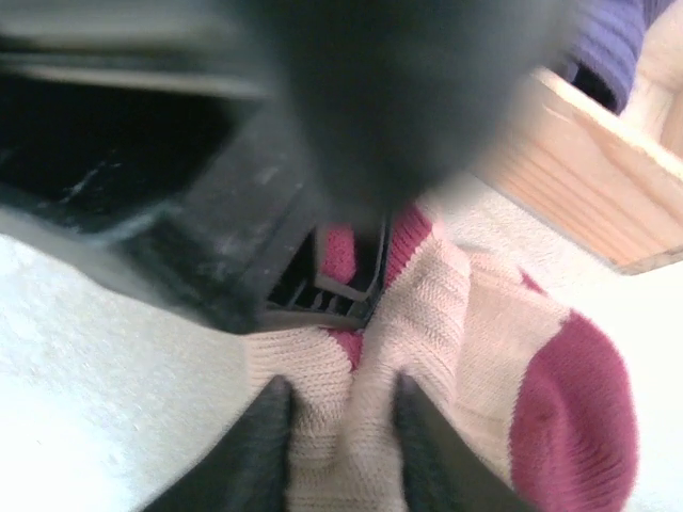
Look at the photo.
(1) What's the range from the camera to the spot at pixel 485,187, in centimeters? A rough figure will do. Just the number.
Solution: 17
(2) How far away does the spot at pixel 625,463 sit from the point where this was shot, in centimeters? A rough figure will do. Just the number.
Solution: 11
(3) How far is the spot at pixel 505,338 from where the picture was taken, in centimeters? A rough figure will do. Just the number.
Solution: 13
(4) Find the depth of the spot at pixel 587,292. Answer in centimeters. A rough figure will do. Just the number.
Solution: 16
(5) I want to know how far the spot at pixel 417,284 is from the camera. Answer in centimeters. A rough figure will do. Just the number.
Solution: 12
(6) What distance is the spot at pixel 575,82 from the camera at, in centimeters? A rough figure will do. Just the number.
Solution: 13
